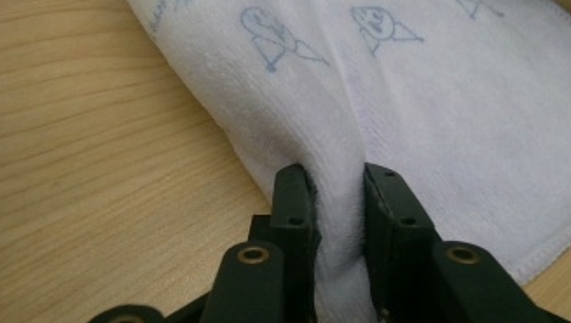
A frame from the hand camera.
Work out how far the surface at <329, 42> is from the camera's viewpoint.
The depth is 5.8 inches.
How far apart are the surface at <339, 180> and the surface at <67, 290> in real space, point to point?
roughly 3.1 inches
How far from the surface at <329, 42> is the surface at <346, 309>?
About 3.9 inches, straight-line.
